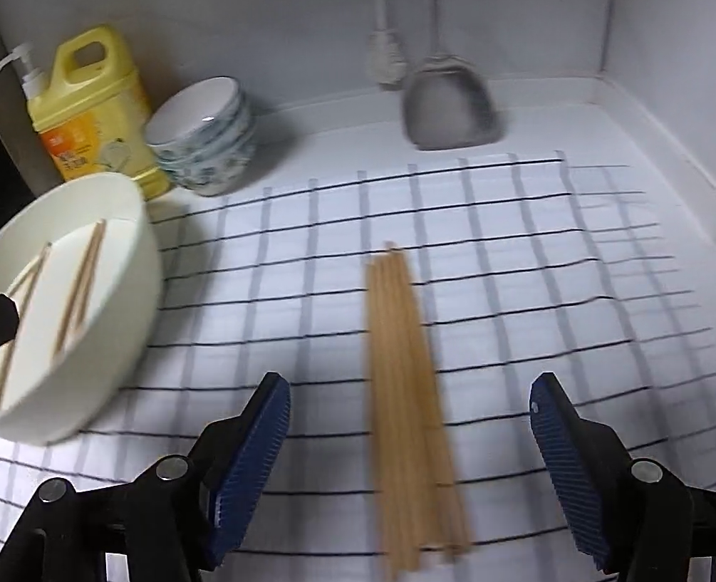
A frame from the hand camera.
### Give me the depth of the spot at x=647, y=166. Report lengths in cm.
It's about 38.5 cm away.

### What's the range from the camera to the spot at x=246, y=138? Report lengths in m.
Looks like 0.430 m.

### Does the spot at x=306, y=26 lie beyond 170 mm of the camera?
yes

